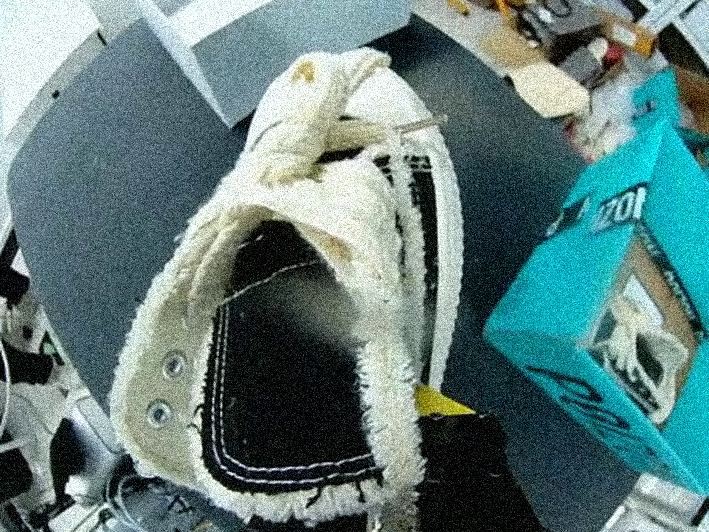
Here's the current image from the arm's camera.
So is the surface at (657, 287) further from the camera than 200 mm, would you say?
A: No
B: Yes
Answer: B
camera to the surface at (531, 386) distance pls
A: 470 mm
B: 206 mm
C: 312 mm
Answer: C
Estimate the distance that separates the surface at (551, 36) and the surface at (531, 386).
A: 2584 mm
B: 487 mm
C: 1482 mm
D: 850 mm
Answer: C
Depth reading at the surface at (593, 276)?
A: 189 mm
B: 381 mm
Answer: A
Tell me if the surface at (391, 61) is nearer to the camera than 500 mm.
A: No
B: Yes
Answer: B
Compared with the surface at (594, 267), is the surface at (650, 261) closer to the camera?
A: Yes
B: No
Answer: B
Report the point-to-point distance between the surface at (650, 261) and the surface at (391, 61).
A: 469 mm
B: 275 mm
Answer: A
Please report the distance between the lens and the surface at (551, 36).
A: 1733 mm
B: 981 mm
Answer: B
